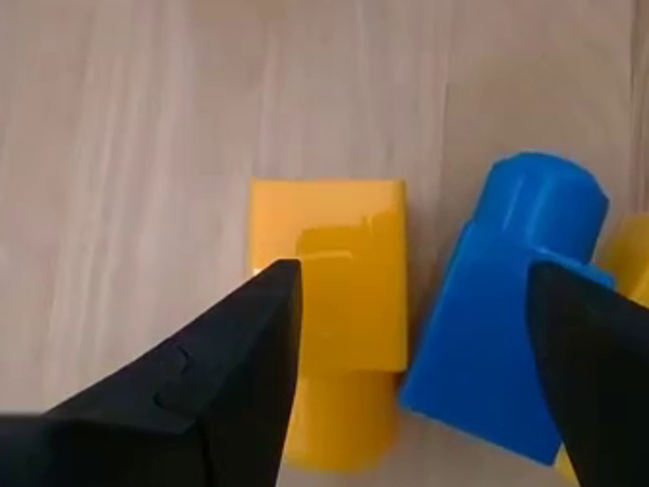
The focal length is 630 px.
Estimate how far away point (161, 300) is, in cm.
15.1
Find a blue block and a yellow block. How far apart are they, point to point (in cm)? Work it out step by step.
Blue block: pixel (508, 310), depth ≈ 11.9 cm
Yellow block: pixel (331, 290), depth ≈ 12.0 cm
Difference across the image ≈ 3.4 cm
Depth difference = 12.0 − 11.9 = 0.1 cm
Total distance = √(difference across the image² + depth difference²) = √(3.4² + 0.1²) = 3.4 cm
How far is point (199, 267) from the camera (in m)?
0.15
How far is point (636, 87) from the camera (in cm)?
15.6
